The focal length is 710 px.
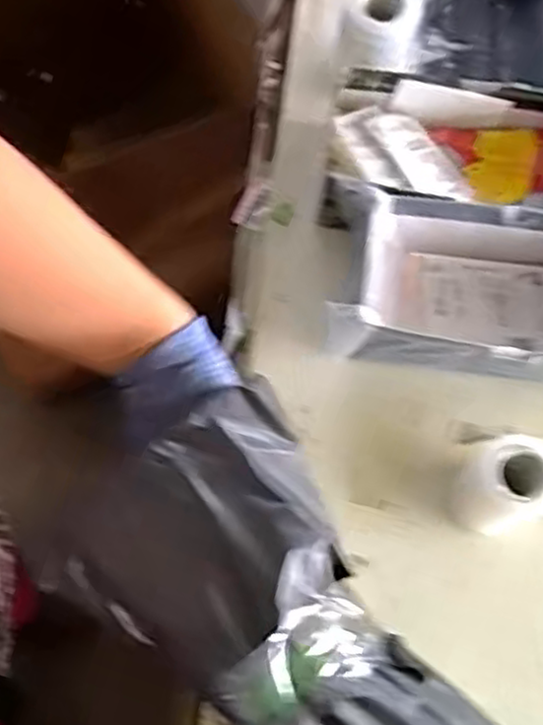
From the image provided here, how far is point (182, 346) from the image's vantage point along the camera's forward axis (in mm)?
436

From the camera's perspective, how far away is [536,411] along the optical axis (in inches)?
22.33

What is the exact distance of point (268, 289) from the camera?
59.4cm

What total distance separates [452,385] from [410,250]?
0.358 ft

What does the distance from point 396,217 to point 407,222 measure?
1.0 centimetres

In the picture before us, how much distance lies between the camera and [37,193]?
0.41 m

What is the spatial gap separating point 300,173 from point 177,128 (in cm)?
44.9

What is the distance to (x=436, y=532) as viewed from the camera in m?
0.52

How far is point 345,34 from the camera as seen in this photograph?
0.65 meters

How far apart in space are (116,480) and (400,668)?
18.3cm

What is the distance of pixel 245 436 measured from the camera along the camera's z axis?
0.38 metres

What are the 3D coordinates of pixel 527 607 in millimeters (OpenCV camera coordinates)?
(178, 175, 509)

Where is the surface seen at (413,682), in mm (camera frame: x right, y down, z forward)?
(74, 168, 362)

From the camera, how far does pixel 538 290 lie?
1.967 ft

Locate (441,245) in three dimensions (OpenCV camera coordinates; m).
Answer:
(0.125, -0.082, 0.594)

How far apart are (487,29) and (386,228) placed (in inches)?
8.75

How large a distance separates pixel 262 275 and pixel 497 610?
1.014 ft

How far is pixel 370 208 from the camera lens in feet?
1.84
